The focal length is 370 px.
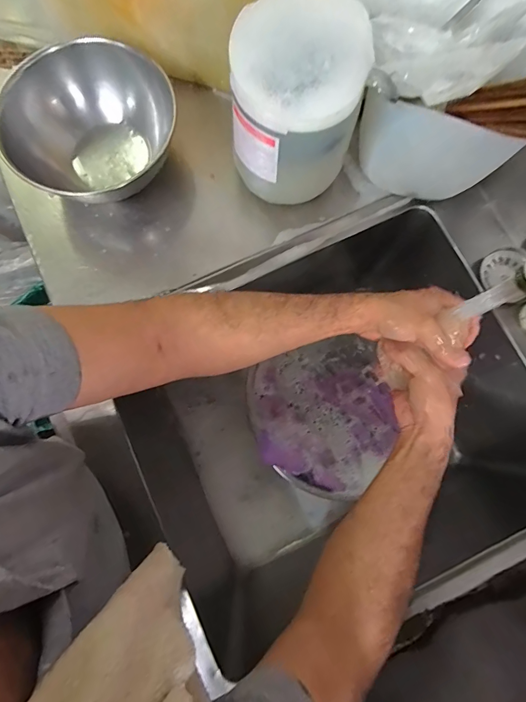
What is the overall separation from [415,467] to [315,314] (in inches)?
6.89

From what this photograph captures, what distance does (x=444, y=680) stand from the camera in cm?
34.6

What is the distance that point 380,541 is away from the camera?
0.330 m

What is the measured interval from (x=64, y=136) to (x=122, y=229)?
152 millimetres

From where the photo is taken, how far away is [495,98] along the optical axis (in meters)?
0.390

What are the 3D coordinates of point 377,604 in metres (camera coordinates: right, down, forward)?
(0.092, 0.203, 0.303)

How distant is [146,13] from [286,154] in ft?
0.979

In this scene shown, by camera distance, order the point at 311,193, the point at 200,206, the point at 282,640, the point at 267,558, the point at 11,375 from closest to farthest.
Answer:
the point at 11,375 < the point at 282,640 < the point at 311,193 < the point at 200,206 < the point at 267,558

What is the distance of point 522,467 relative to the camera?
606 mm

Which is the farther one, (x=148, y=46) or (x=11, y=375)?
(x=148, y=46)

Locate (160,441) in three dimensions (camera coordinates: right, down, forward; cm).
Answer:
(-20.8, 18.2, 75.3)

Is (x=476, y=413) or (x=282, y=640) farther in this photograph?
(x=476, y=413)

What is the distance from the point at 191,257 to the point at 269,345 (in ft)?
1.039

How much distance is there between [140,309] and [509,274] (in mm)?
485

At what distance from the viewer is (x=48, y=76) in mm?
483

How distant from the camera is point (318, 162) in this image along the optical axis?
421 millimetres

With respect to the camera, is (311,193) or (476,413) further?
(476,413)

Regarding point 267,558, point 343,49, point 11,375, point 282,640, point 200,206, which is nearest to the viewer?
point 11,375

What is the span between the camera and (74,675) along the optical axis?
17.4 cm

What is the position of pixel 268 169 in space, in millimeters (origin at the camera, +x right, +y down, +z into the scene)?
(7, -214, 433)

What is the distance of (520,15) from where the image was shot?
383mm

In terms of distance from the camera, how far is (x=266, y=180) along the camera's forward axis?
1.483 feet

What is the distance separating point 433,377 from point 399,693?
0.295 metres
